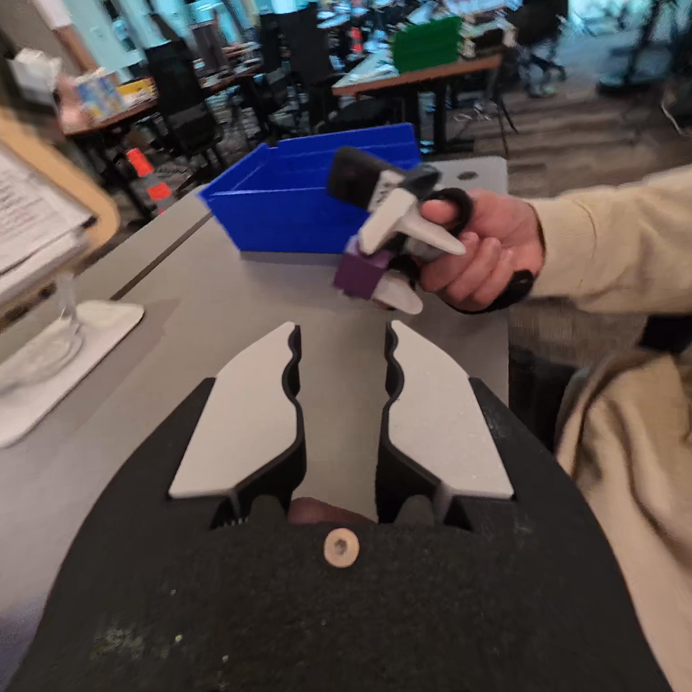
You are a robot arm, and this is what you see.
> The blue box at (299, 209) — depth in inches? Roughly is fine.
15 in
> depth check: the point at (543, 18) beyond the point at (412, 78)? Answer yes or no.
yes
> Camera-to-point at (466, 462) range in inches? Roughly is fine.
3 in
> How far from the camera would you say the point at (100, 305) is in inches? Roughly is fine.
19 in
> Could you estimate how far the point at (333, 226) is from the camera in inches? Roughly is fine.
16 in
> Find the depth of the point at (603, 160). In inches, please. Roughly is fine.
74 in
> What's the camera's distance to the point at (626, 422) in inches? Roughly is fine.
11 in
